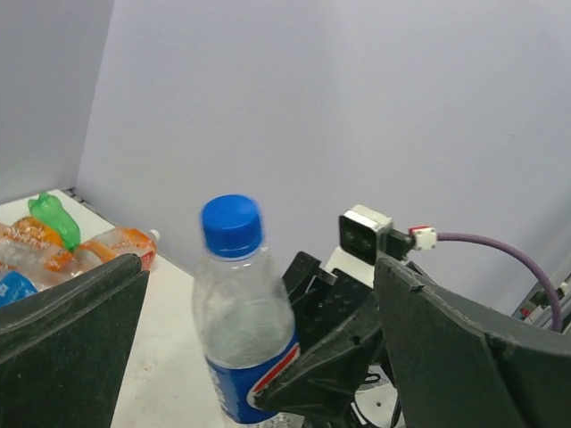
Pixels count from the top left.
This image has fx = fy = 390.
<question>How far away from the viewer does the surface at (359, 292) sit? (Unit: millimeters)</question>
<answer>316 millimeters</answer>
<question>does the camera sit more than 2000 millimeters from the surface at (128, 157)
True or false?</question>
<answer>False</answer>
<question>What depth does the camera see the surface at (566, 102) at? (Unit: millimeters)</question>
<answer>643 millimeters</answer>
